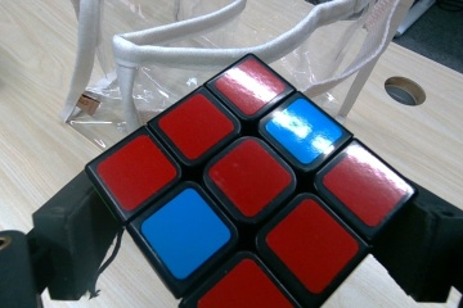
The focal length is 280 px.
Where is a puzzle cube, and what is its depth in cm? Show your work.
Pixel: (247, 184)
Edges: (154, 270), (347, 131)
Span in pixels = √((347 − 154)² + (270 − 131)²) = 238 px
True span ≈ 4.9 cm
Depth = focal length × true span / span in pixels = 280 × 4.9 / 238 = 5.8 cm
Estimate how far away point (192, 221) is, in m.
0.053
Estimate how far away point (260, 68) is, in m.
0.068
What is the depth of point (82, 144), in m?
0.286
